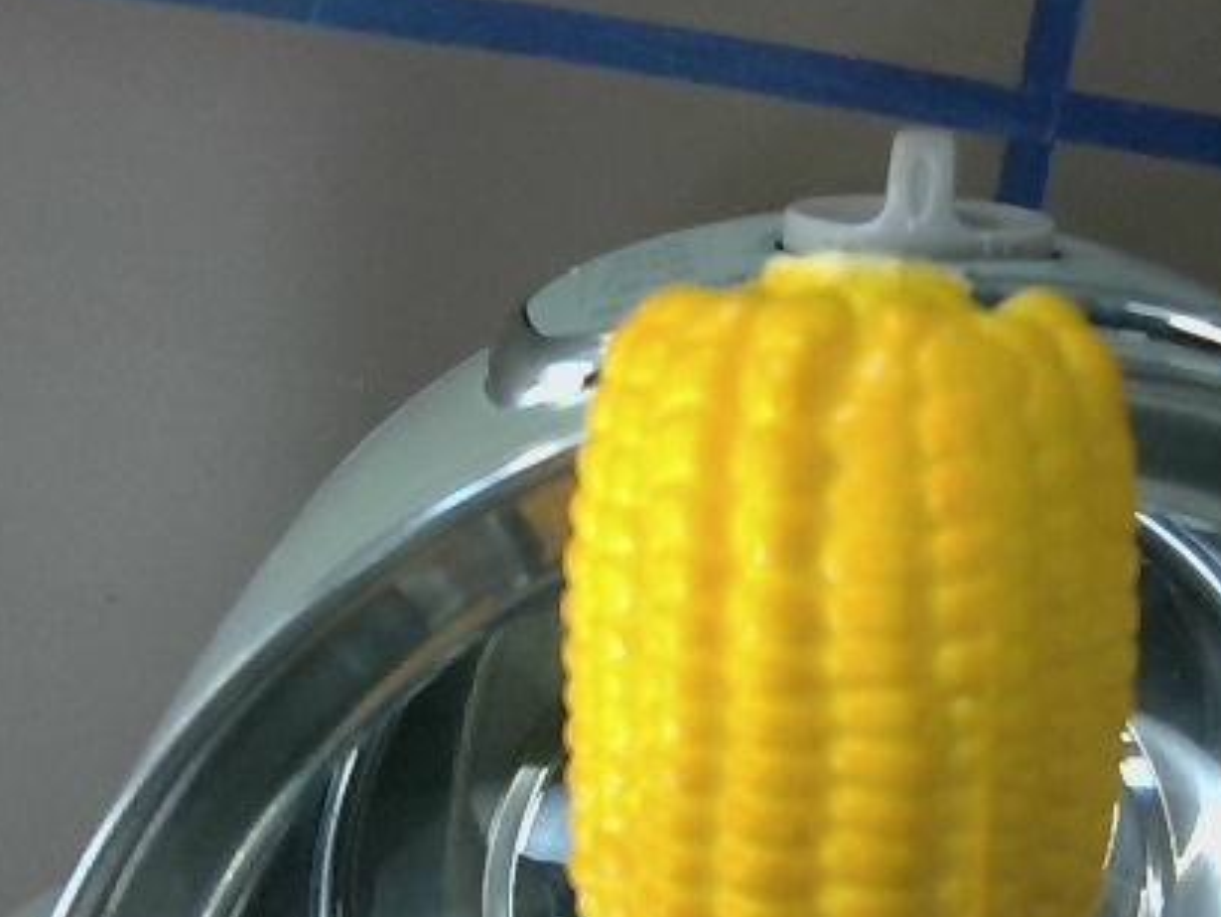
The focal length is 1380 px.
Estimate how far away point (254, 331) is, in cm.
27.8
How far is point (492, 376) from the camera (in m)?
0.20
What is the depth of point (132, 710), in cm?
29.6
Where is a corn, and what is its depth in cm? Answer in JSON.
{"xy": [850, 602], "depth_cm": 10.7}
